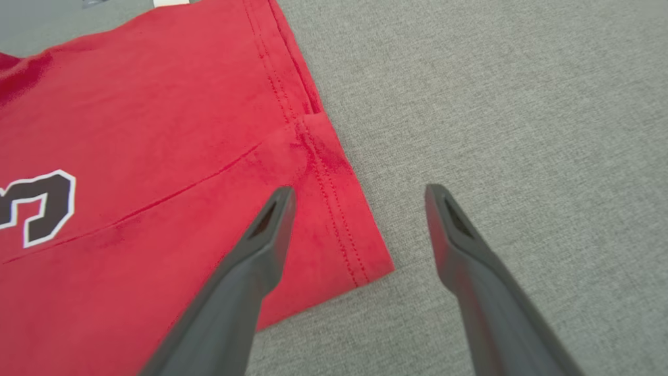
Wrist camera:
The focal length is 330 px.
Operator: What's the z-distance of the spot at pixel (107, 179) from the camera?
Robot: approx. 0.182 m
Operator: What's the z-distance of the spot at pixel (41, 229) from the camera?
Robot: approx. 0.174 m
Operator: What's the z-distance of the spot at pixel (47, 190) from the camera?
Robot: approx. 0.184 m
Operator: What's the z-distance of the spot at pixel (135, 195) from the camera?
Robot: approx. 0.176 m
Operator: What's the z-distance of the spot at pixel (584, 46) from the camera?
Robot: approx. 0.191 m
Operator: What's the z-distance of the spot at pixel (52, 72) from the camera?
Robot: approx. 0.231 m
